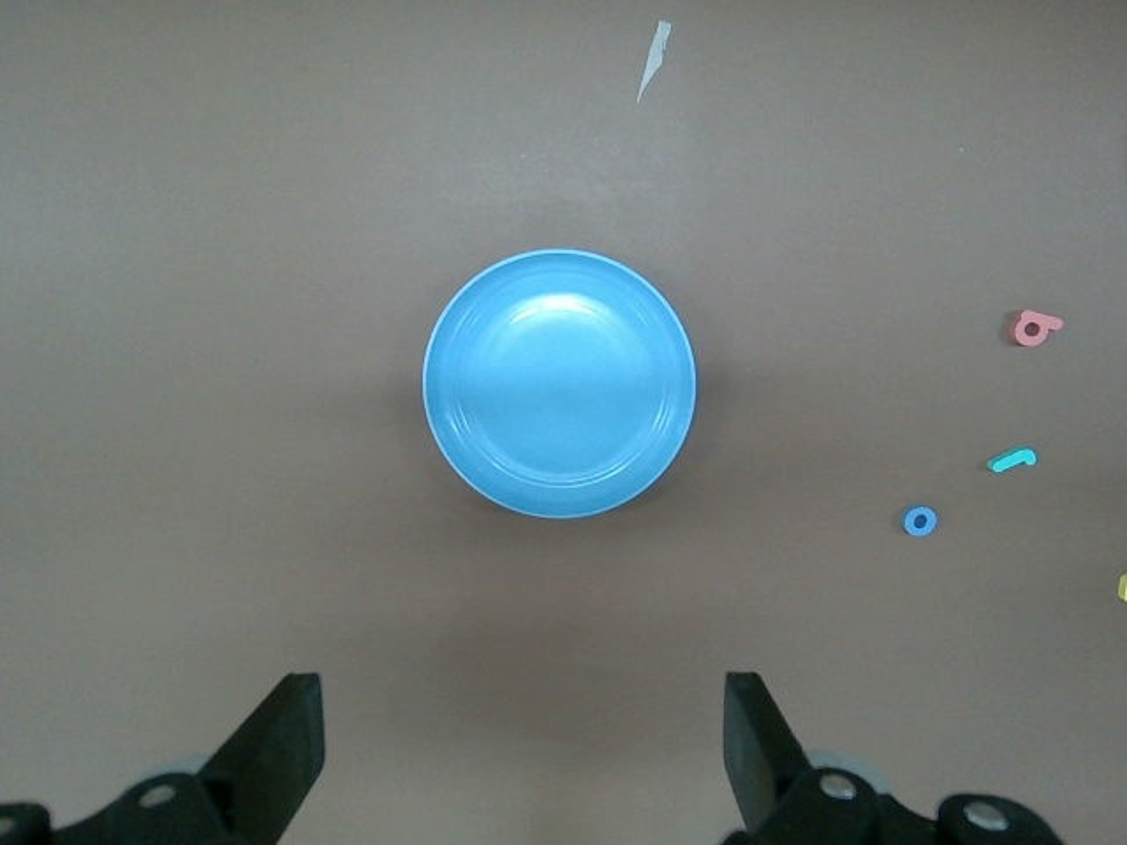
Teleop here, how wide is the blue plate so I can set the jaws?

197 millimetres or so.

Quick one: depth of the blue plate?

That's 512 millimetres.

